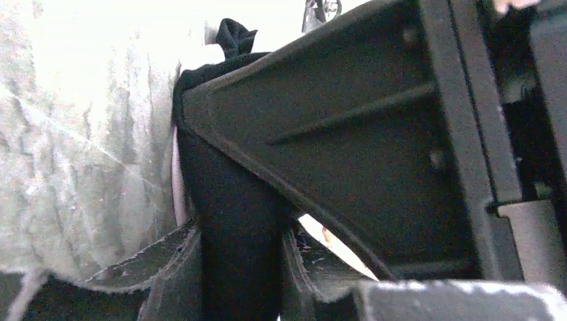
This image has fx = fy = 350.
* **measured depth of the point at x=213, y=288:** 4.6 in
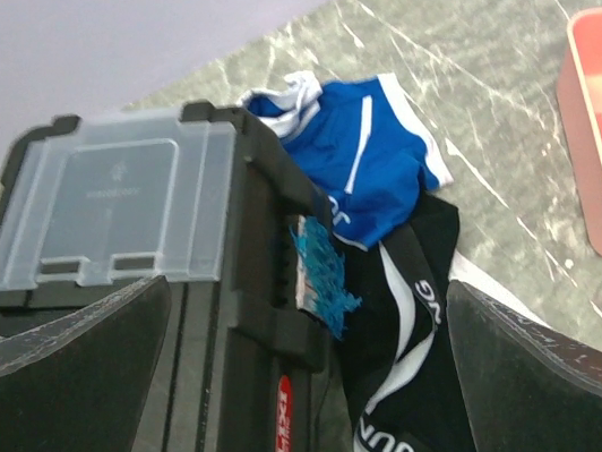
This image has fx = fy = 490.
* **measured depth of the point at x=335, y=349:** 17.2 in
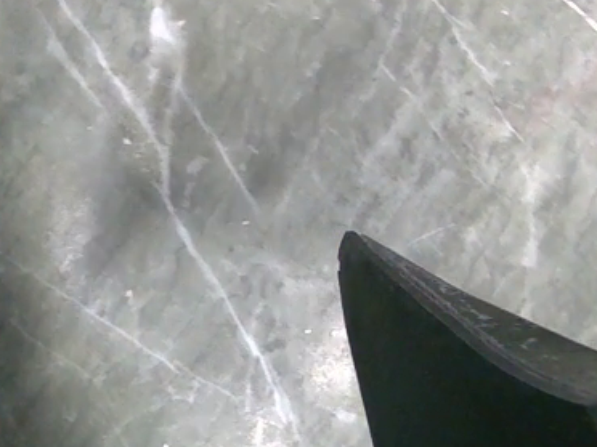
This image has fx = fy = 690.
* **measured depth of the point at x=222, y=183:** 10.9 in
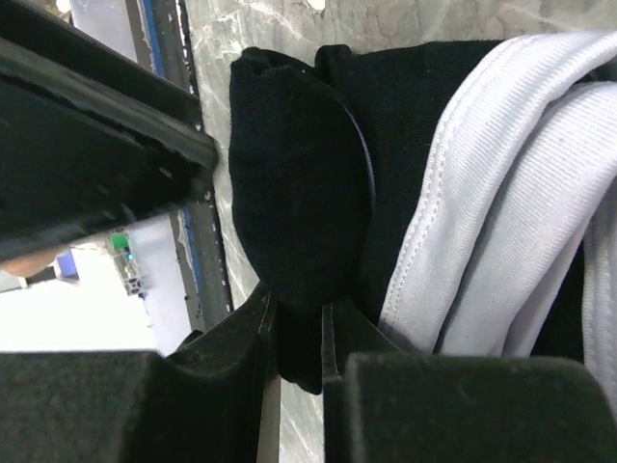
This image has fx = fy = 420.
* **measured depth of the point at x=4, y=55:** 2.4 in
